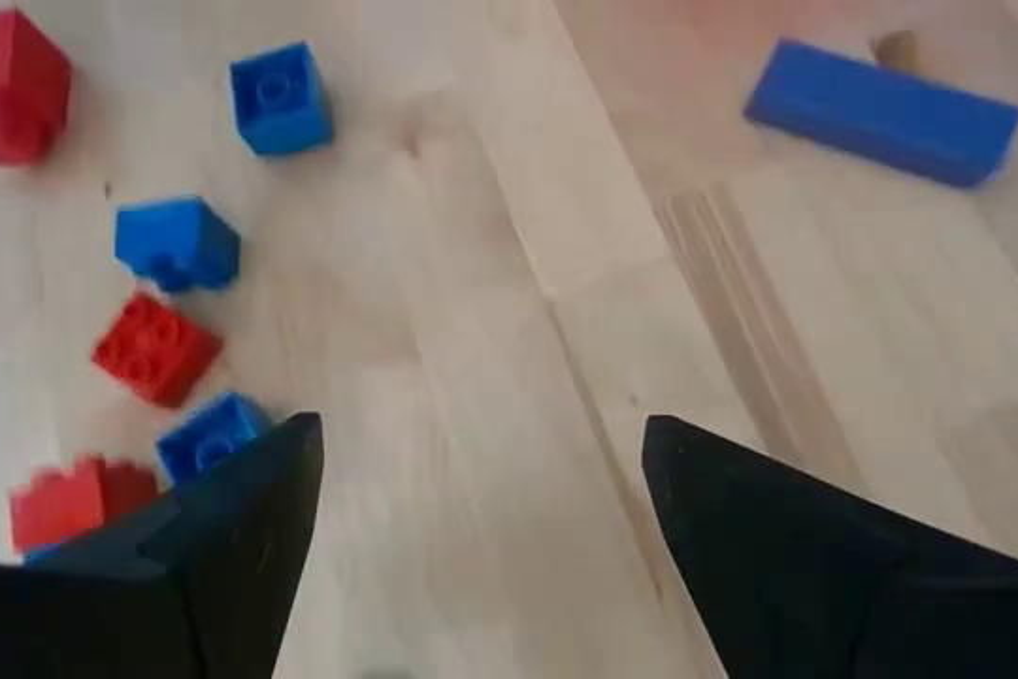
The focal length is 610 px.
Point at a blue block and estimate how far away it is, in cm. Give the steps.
Pixel: (926, 129)
Endpoints: (870, 157), (895, 72)
Apparent size = sqrt((895 - 870)^2 + (157 - 72)^2) = 89 px
Real size ≈ 2.8 cm
Depth = focal length * real size / apparent size = 610 * 2.8 / 89 = 19.2 cm
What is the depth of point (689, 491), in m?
0.091
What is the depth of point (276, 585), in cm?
8.4
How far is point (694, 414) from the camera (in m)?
0.195
